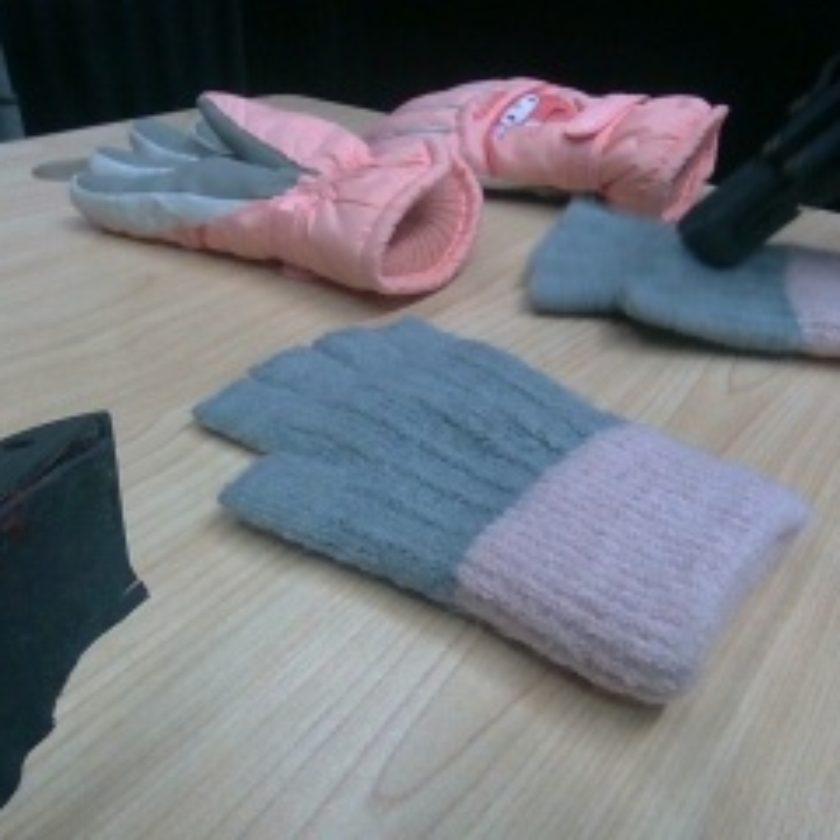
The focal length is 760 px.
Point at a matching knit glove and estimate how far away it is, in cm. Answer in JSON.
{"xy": [806, 302], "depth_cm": 28.9}
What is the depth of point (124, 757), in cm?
13.9
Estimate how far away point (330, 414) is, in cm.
21.7
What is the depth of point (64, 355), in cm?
26.2
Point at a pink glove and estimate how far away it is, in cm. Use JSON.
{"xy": [621, 148], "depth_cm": 37.5}
